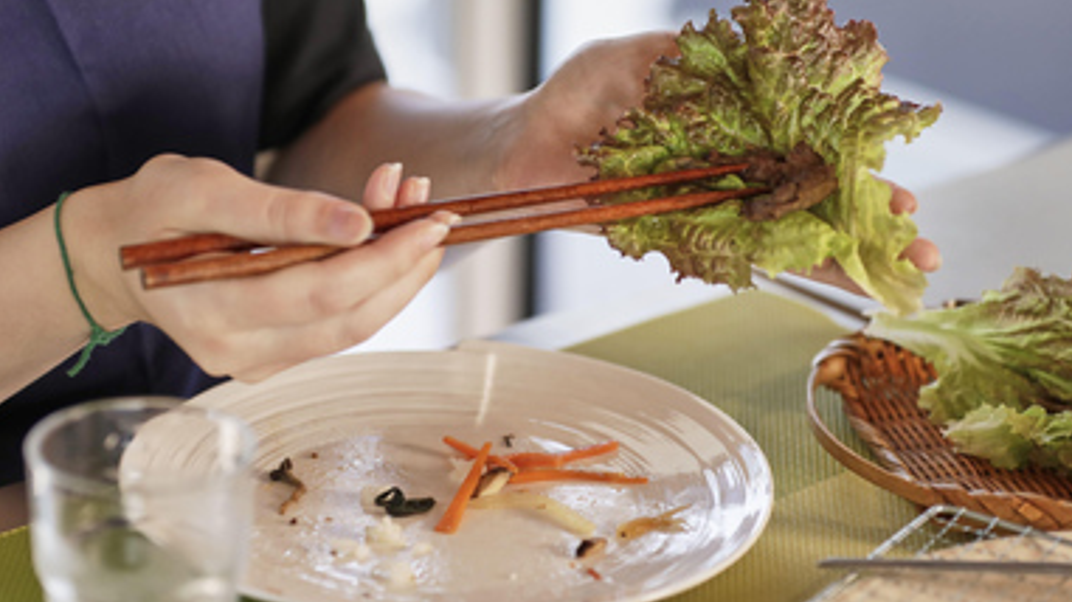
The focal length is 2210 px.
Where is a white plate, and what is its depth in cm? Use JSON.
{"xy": [493, 544], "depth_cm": 73.3}
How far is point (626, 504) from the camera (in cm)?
76.9
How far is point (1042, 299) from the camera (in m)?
0.849
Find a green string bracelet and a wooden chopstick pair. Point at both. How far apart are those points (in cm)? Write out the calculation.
Green string bracelet: at (77, 296), depth: about 78.3 cm
Wooden chopstick pair: at (265, 260), depth: about 70.9 cm
Offset in the image plane: about 7.8 cm
Depth offset = 78.3 - 70.9 = 7.4 cm
Total distance = sqrt(offset in the image plane^2 + depth offset^2) = sqrt(7.8^2 + 7.4^2) = 10.8 cm
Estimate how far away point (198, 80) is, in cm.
100.8
